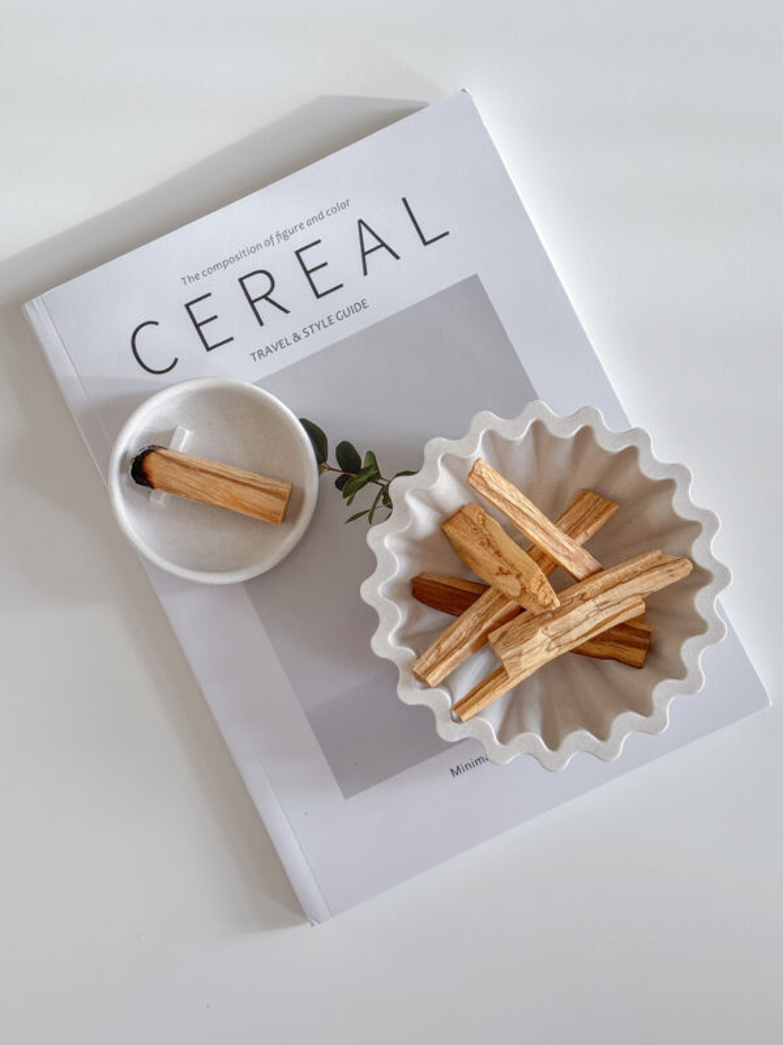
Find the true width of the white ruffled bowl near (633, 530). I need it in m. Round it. 0.14 metres.
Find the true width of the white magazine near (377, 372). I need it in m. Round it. 0.21 metres.
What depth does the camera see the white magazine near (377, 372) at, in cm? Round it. 59 centimetres.
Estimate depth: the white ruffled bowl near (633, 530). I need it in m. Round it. 0.54 metres.
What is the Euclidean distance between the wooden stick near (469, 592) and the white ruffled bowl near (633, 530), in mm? 66 millimetres.
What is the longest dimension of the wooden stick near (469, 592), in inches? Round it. 4 inches.
